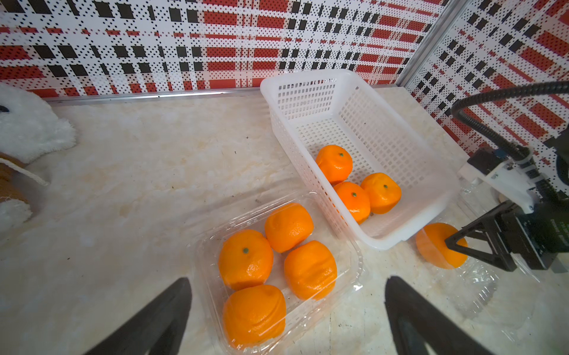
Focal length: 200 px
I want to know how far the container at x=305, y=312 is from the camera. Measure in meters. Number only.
0.289
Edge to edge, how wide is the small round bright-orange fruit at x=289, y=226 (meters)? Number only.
0.071
